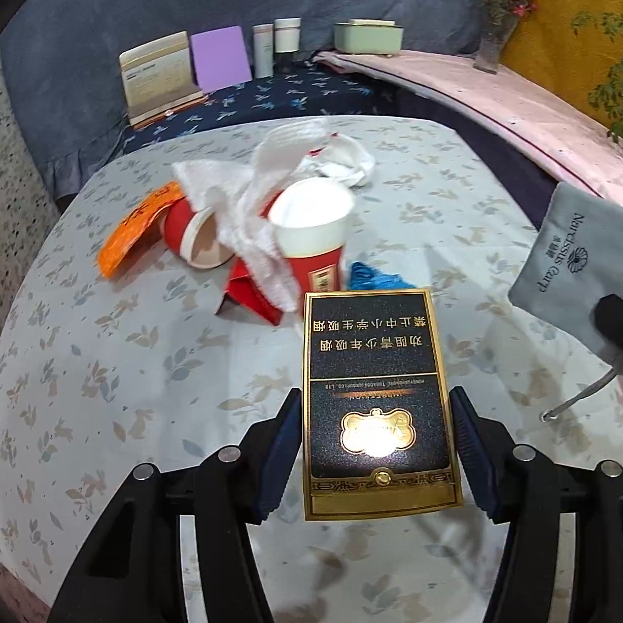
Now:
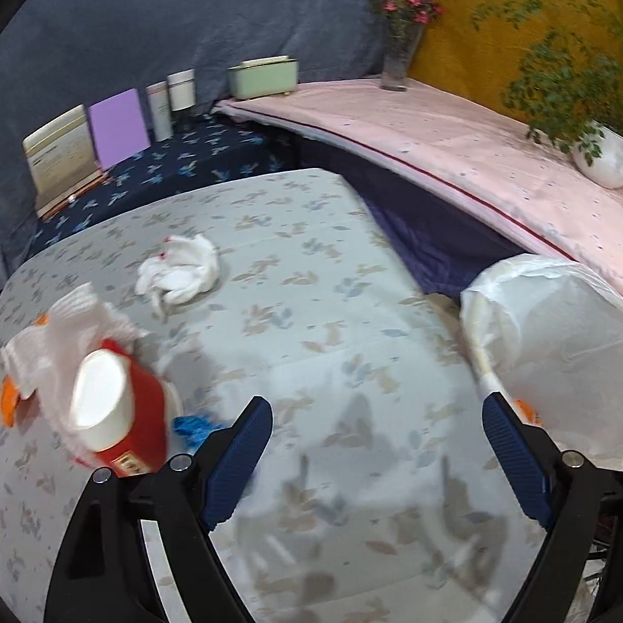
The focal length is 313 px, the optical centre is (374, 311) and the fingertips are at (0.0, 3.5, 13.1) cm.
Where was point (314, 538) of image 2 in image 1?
[469, 381]
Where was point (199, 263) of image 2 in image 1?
[353, 164]
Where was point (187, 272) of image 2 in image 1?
[344, 167]
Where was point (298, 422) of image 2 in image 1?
[455, 289]
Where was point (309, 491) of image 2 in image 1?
[465, 342]
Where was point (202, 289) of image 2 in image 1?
[358, 183]
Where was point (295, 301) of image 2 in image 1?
[442, 207]
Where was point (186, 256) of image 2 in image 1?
[342, 155]
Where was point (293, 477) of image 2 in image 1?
[452, 330]
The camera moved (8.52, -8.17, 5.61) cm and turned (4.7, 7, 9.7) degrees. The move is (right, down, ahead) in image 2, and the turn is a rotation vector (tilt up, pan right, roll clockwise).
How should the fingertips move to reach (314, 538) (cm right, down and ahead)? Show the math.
Match in image 1: (469, 381)
Lens distortion: too large to triangulate
Estimated depth: about 15.1 cm
Right of the camera: about -3.7 cm
Down from the camera: about 13.8 cm
From the fingertips = (right, down, depth) - fingertips = (-3.7, 13.8, 15.1) - (0.0, 3.5, 13.1) = (-3.7, 10.3, 2.0) cm
If I closed now, would that point be between the fingertips? no
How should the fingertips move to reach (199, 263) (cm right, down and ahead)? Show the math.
Match in image 1: (353, 164)
Lens distortion: too large to triangulate
Estimated depth: about 25.7 cm
Right of the camera: about -16.4 cm
Down from the camera: about -4.5 cm
From the fingertips = (right, down, depth) - fingertips = (-16.4, -4.5, 25.7) - (0.0, 3.5, 13.1) = (-16.4, -8.0, 12.6) cm
If I closed now, would that point be between the fingertips? no
